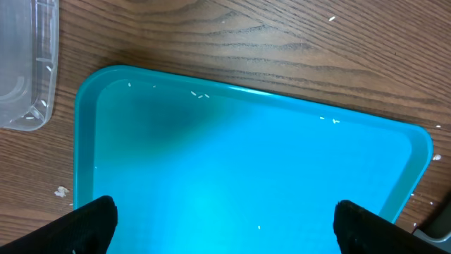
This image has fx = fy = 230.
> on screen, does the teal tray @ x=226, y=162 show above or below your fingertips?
above
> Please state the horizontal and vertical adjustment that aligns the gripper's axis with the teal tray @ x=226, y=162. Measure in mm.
right: 1 mm / down: 84 mm
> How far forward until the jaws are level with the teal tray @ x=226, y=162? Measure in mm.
154 mm
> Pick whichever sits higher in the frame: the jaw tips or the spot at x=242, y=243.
the jaw tips
